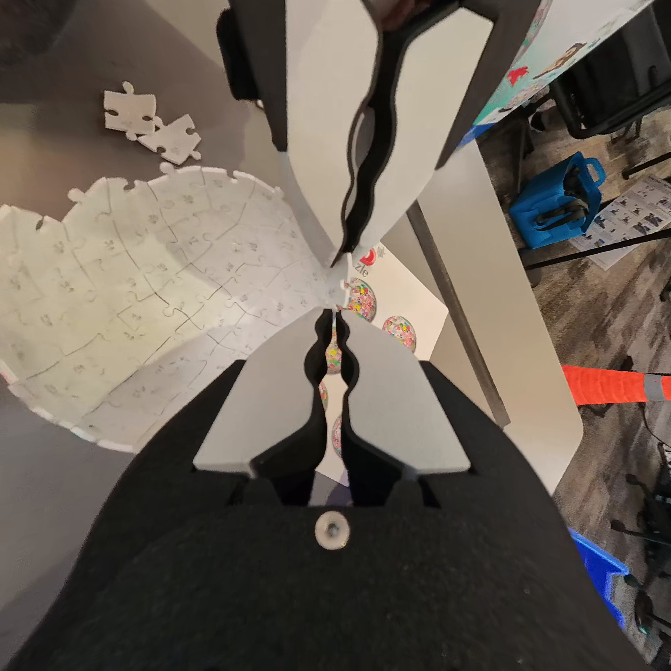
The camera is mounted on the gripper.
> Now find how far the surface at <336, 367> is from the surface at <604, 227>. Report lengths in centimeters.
217.9 cm
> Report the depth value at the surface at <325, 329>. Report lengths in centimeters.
11.5 cm
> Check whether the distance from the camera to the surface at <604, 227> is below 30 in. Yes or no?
no
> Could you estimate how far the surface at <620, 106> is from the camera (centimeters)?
106.4 cm
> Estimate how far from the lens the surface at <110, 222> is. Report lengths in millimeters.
134 mm
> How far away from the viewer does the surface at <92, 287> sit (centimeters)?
13.7 cm
